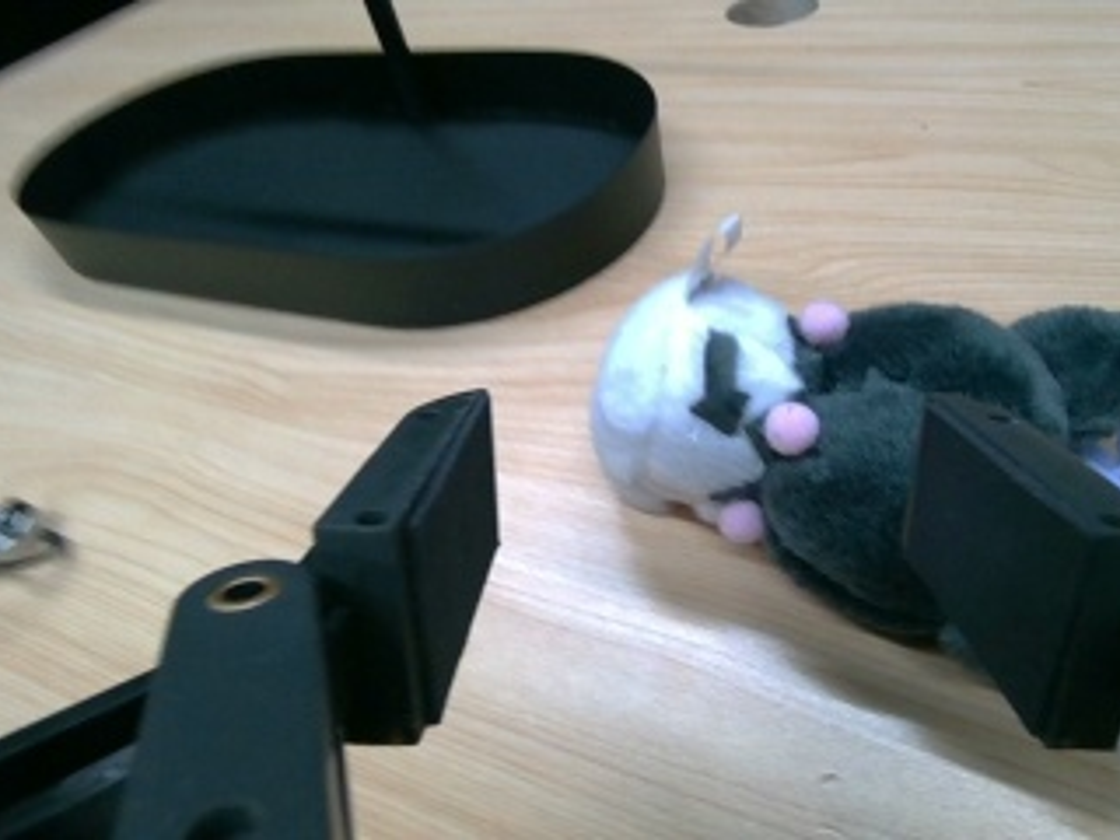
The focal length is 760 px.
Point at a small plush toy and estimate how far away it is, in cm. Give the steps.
Location: (757, 407)
Endpoints: (860, 622), (919, 305)
Span in the image = √((919 − 860)² + (622 − 305)²) = 322 px
Real span ≈ 6.7 cm
Distance = focal length × real span ÷ span in the image = 760 × 6.7 ÷ 322 = 15.8 cm
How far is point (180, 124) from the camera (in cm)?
39.5
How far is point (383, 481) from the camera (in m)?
0.078
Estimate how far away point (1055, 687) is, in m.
0.074
